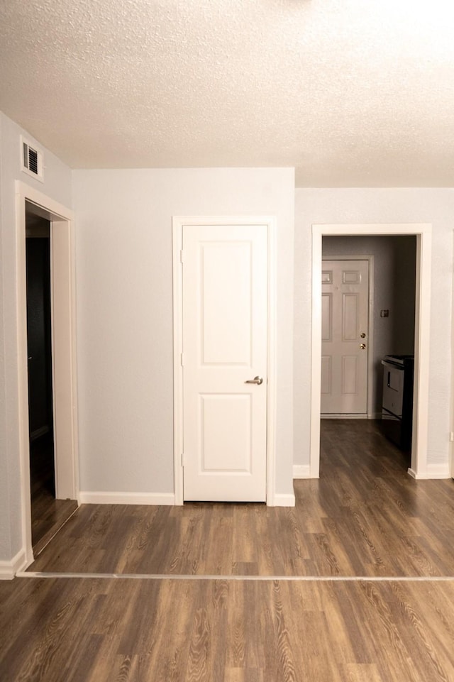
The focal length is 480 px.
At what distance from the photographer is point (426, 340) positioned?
13.7 feet

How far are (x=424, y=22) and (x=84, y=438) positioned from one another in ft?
10.6

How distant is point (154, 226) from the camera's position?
355cm

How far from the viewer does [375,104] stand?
7.98 feet

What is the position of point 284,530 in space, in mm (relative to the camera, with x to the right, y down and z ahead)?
(379, 1257, 3207)

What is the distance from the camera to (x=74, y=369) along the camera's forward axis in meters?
3.57

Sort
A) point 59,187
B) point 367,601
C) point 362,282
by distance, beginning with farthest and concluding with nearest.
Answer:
point 362,282, point 59,187, point 367,601

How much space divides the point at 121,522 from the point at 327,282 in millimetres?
4186

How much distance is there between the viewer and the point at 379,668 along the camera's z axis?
196 cm

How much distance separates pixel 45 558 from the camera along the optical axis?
285 centimetres

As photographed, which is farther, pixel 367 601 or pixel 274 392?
pixel 274 392

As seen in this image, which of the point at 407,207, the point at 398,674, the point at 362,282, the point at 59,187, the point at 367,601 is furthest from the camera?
the point at 362,282

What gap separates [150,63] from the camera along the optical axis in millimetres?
2023

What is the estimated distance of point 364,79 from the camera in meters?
2.16

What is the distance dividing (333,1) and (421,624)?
2.59 meters

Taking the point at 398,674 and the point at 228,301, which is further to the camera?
the point at 228,301

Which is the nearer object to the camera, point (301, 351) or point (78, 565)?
point (78, 565)

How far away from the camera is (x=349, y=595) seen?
97.3 inches

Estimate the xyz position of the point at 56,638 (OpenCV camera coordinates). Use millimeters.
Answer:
(-759, 1322, 2150)

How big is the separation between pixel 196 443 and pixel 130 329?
38.9 inches

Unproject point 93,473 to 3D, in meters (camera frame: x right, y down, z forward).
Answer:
(-1.02, 1.01, 3.67)

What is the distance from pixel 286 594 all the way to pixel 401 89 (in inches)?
99.8

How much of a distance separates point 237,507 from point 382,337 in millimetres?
3688
